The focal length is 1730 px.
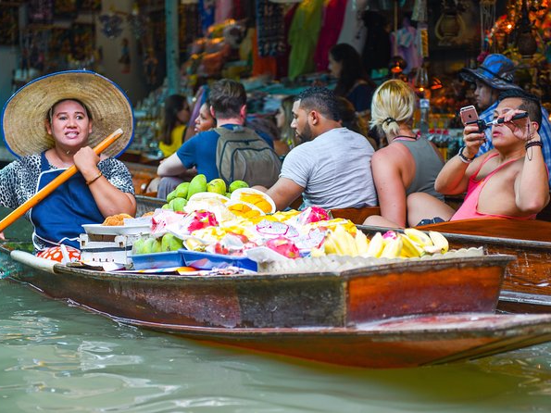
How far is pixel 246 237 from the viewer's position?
24.5ft

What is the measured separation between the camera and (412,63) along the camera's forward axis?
17.5m

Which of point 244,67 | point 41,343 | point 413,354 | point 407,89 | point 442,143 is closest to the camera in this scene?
point 413,354

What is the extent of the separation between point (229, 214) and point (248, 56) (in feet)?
45.6

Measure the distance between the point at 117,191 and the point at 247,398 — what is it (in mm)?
3103

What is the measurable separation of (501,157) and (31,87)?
266 cm

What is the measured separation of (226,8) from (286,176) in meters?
12.4

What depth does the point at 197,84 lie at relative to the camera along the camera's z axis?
22.9 m

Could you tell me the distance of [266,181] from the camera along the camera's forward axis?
11.9m

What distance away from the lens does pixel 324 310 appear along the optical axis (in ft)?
21.3

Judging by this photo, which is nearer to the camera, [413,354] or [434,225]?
[413,354]

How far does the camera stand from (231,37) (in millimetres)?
22328

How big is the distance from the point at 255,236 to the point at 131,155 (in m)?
12.7

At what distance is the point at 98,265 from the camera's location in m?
8.85

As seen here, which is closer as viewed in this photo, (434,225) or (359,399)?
(359,399)

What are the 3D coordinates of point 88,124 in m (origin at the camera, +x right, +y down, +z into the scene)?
(-1.07, -0.47, 9.94)

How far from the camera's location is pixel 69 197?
9.91 metres

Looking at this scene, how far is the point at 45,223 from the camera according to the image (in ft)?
32.5

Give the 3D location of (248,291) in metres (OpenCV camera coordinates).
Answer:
(-0.11, 0.34, 6.97)

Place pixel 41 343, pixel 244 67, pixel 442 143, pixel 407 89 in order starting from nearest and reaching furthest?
pixel 41 343 → pixel 407 89 → pixel 442 143 → pixel 244 67

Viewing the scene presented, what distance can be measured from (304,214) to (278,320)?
108 centimetres

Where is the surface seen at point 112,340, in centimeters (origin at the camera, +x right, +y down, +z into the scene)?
(-79, 65, 837)

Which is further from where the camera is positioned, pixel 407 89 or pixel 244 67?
pixel 244 67
